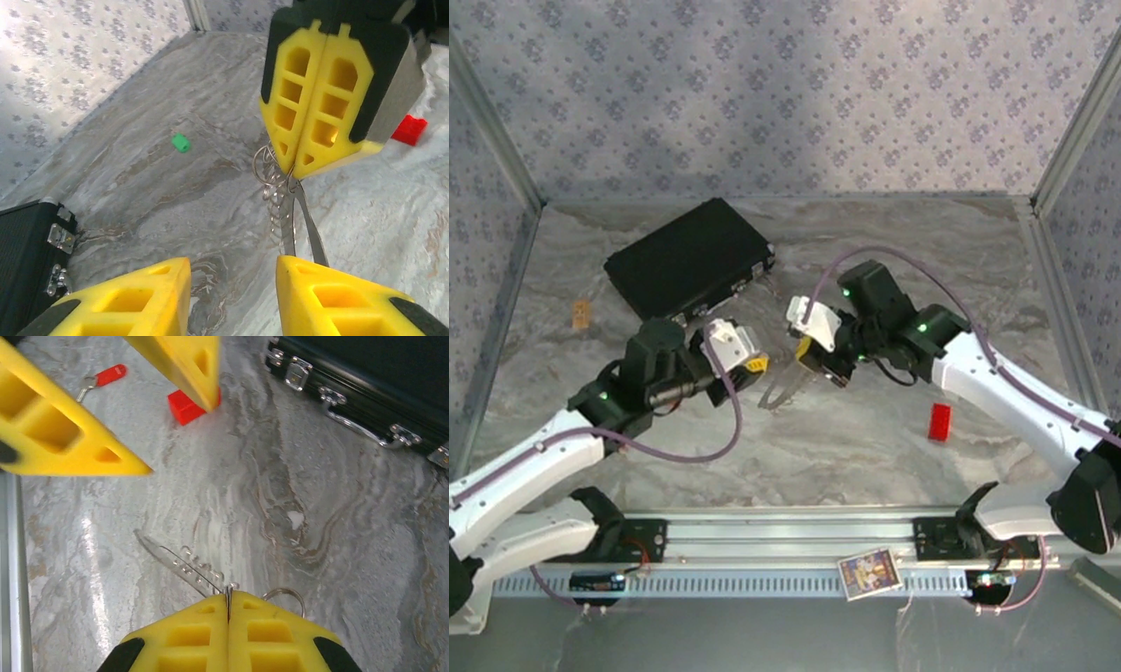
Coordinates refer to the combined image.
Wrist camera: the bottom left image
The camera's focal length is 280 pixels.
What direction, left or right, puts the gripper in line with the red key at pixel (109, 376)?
Confirmed: left.
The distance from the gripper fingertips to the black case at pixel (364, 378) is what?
30.7 centimetres away.
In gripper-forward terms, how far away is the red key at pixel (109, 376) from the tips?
Still 33.7 centimetres.
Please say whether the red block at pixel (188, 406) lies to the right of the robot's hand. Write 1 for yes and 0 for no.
0
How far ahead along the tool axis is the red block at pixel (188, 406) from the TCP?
27.3 centimetres more.
